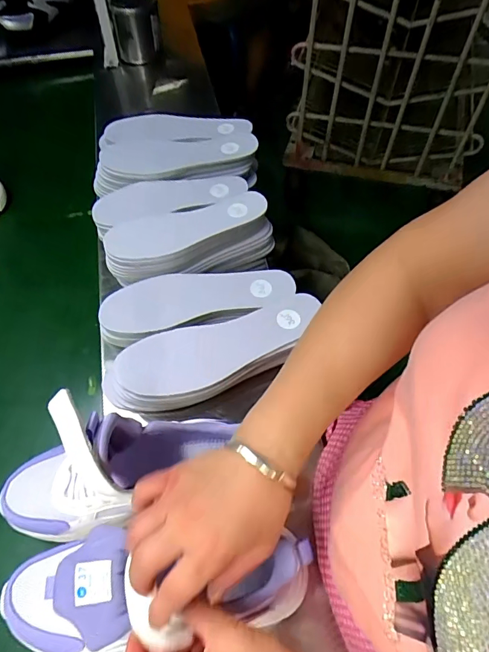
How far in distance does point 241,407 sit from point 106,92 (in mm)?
921

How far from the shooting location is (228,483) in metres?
0.264

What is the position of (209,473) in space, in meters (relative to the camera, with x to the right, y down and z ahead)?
(-0.024, 0.097, 0.274)

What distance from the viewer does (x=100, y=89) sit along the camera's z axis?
1047 mm

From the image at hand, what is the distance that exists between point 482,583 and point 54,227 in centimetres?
73.9

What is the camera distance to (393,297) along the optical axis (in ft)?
0.958

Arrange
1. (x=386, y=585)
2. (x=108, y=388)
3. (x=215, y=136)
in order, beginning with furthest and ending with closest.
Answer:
(x=215, y=136), (x=108, y=388), (x=386, y=585)

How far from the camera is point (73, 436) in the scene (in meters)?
0.304

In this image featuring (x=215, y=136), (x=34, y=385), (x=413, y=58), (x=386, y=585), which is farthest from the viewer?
(x=413, y=58)

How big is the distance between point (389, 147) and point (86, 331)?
1.457 m

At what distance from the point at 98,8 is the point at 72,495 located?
0.979 m

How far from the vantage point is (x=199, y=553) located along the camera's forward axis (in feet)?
0.800

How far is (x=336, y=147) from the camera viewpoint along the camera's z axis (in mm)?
1718

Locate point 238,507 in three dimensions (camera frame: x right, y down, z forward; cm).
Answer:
(-0.4, 11.1, 25.3)

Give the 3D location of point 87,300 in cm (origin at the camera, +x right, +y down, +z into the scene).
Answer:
(-22.9, -3.7, 60.6)

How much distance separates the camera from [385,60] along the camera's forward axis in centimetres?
142.0

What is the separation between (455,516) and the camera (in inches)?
7.04

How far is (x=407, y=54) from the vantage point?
1.405m

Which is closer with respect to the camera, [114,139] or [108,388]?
[108,388]

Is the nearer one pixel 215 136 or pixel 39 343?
pixel 39 343

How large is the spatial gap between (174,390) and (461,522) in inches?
11.94

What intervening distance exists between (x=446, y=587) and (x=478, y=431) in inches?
2.52

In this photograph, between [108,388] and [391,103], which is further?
[391,103]
